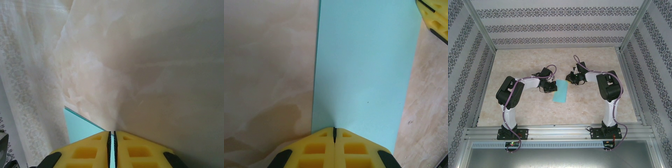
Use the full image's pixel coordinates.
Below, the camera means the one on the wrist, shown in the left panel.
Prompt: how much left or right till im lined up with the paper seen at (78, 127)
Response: left: 0.033 meters

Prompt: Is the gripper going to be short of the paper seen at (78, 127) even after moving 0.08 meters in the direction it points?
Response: no

